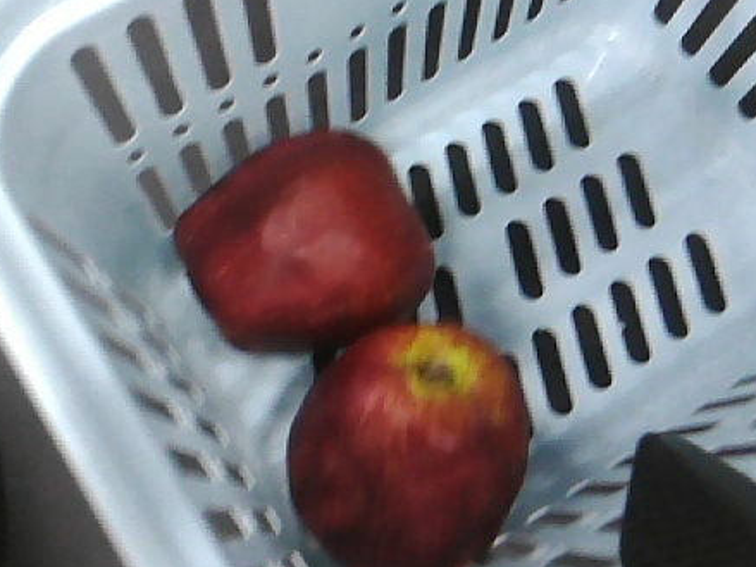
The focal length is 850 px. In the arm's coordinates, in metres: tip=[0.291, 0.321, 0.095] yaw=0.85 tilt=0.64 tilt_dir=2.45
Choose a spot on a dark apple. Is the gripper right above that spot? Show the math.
Dark apple: pixel (305, 250)
Where the gripper would land: (318, 509)
Gap right in the image ~ -0.006 m
Gap up in the image ~ 0.078 m
Image right, in the arm's axes = (cos(yaw), sin(yaw)) = (cos(0.85), sin(0.85)) = (0.660, 0.751)
Image up, in the arm's axes = (-sin(yaw), cos(yaw)) = (-0.751, 0.660)
Move = gap right * image right + gap up * image up = -0.006 * (0.660, 0.751) + 0.078 * (-0.751, 0.660) = (-0.063, 0.047) m
New position = tip + move = (0.291, 0.321) + (-0.063, 0.047) = (0.228, 0.368) m
Length of the move = sqrt((-0.063)**2 + 0.047**2) = 0.079 m
Lined up (within 0.02 m)? 0.079 >= 0.02, so no
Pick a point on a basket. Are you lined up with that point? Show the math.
Basket: pixel (612, 92)
Where the gripper would land: (318, 509)
Gap right in the image ~ 0.118 m
Gap up in the image ~ 0.170 m
Image right, in the arm's axes = (cos(yaw), sin(yaw)) = (cos(0.85), sin(0.85)) = (0.660, 0.751)
Image up, in the arm's axes = (-sin(yaw), cos(yaw)) = (-0.751, 0.660)
Move = gap right * image right + gap up * image up = 0.118 * (0.660, 0.751) + 0.170 * (-0.751, 0.660) = (-0.050, 0.201) m
New position = tip + move = (0.291, 0.321) + (-0.050, 0.201) = (0.241, 0.522) m
Length of the move = sqrt((-0.050)**2 + 0.201**2) = 0.207 m
Lined up (within 0.02 m)? 0.207 >= 0.02, so no
